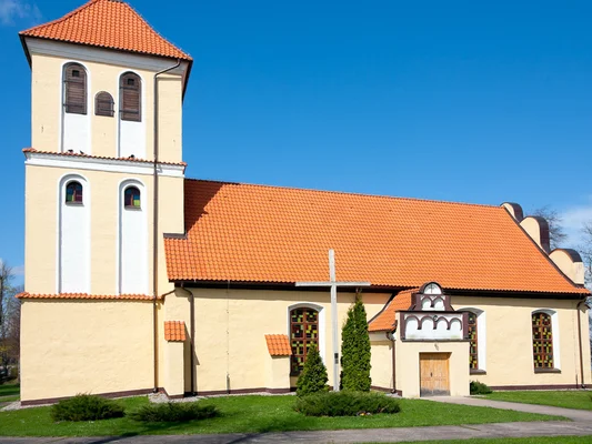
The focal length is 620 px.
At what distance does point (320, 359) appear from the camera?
2105cm

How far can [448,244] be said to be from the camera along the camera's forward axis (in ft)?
90.8

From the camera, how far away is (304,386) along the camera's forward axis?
20.3m

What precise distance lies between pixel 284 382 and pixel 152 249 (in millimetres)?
6754

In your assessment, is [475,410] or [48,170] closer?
[475,410]

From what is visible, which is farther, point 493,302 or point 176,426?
point 493,302

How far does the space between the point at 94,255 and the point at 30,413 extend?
18.9ft

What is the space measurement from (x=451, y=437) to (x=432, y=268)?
42.5 ft

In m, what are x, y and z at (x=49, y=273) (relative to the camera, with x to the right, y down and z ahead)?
(-8.44, 1.77, 21.11)

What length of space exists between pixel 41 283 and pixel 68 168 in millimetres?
4133

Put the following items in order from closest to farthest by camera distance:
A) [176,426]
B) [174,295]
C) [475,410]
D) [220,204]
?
[176,426] < [475,410] < [174,295] < [220,204]

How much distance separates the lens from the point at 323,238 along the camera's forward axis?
25.6 m

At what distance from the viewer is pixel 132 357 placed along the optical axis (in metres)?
21.5

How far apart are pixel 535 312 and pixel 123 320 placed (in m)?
16.9

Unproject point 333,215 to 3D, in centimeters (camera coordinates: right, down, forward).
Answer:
(165, -27, 2712)

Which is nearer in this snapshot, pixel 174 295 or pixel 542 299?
pixel 174 295

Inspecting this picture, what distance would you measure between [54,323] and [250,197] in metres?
9.48

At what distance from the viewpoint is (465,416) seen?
16.3 metres

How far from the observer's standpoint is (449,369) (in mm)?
22148

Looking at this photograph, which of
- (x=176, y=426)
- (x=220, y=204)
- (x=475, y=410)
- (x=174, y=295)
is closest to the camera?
(x=176, y=426)

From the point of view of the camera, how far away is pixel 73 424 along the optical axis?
15331mm

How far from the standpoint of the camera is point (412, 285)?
2464 cm

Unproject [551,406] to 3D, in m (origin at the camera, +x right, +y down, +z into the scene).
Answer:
(7.89, 5.72, 19.31)
